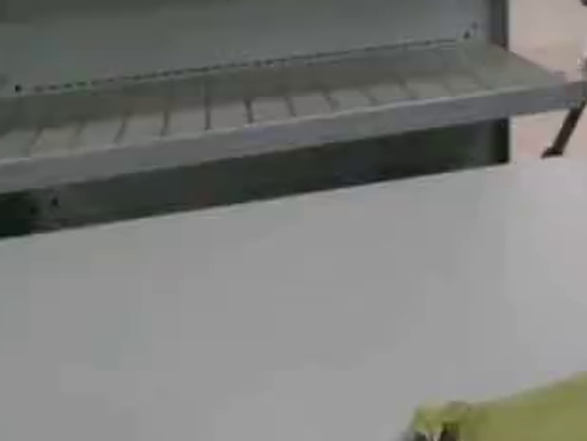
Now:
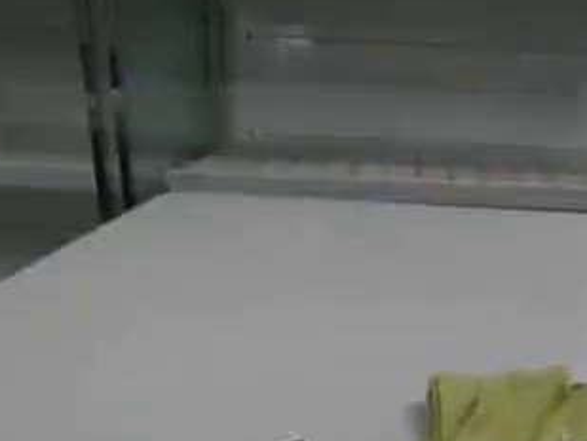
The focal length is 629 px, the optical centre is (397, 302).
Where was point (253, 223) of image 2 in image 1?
[21, 309]
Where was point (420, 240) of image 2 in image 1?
[294, 287]
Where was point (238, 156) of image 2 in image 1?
[1, 130]
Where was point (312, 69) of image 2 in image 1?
out of view
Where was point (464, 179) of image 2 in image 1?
[309, 112]
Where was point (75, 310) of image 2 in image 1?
out of view
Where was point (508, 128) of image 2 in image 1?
[342, 29]
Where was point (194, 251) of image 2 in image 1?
out of view
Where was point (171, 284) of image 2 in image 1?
out of view
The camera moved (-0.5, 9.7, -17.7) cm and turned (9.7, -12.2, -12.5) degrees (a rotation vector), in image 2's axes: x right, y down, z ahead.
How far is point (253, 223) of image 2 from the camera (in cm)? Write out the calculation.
Match in image 1: (21, 309)
Lens distortion: small
With the camera's turn undone = (21, 309) rotated by (-9.7, 12.2, 12.5) degrees = (178, 349)
Parallax in y = 349 − 223 = 126 px
Pixels from centre = 349 − 302 = 47 px
Depth = (focal length × move down − pixels from centre × move ahead) ÷ parallax = (629 × 9.7 − 47 × (-17.7)) ÷ 126 = (6101.3 − (-831.9)) ÷ 126 = 6933.2 ÷ 126 = 55.0 cm
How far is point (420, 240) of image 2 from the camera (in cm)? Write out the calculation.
Match in image 1: (294, 287)
Lens distortion: small
With the camera's turn undone = (294, 287) rotated by (-9.7, 12.2, 12.5) degrees = (422, 386)
Parallax in y = 386 − 240 = 146 px
Pixels from centre = 386 − 302 = 84 px
Depth = (focal length × move down − pixels from centre × move ahead) ÷ parallax = (629 × 9.7 − 84 × (-17.7)) ÷ 146 = (6101.3 − (-1486.8)) ÷ 146 = 7588.1 ÷ 146 = 52.0 cm
